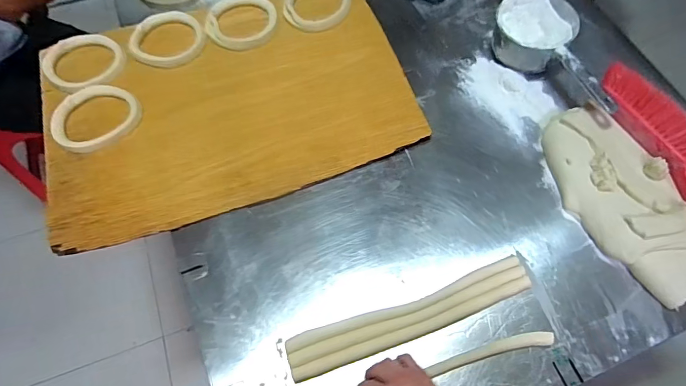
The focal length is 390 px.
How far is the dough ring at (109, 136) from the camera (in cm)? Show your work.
Opposite edges: (50, 118), (140, 118)
Actual size ≈ 17.3 cm
Size in the image = 140 − 50 = 90 px
Depth = focal length × actual size ÷ size in the image = 390 × 17.3 ÷ 90 = 75.0 cm
